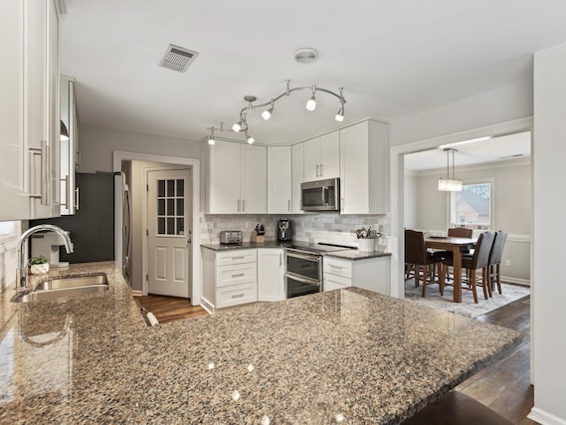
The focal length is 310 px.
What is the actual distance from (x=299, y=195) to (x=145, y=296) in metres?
2.98

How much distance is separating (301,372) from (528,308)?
476 cm

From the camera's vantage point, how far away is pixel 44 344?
107cm

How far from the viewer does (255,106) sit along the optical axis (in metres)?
2.82

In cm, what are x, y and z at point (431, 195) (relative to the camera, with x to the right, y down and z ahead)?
(369, -42, 757)

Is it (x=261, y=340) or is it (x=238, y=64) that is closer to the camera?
(x=261, y=340)

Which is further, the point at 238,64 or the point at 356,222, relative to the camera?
the point at 356,222

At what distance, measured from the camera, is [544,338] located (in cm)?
190

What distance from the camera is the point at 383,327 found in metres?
1.16

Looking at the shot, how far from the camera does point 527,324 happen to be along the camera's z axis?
139 inches

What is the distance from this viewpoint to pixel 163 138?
4.05 metres

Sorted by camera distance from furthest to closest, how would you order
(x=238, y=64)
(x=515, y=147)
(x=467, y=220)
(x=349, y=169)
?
(x=467, y=220) > (x=515, y=147) > (x=349, y=169) > (x=238, y=64)

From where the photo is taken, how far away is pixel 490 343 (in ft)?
3.38

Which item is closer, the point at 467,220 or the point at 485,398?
the point at 485,398

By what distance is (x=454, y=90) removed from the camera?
247 centimetres

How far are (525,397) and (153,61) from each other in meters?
3.52

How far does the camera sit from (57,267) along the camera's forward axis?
2.62 meters

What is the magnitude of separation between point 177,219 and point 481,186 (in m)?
6.20

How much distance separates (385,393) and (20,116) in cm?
105

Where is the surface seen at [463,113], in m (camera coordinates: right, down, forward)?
(1.60, -0.87, 2.69)

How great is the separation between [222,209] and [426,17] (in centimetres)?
318

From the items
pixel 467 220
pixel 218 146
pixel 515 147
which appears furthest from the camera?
pixel 467 220

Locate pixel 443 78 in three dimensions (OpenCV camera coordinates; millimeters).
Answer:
(1191, -997, 2260)
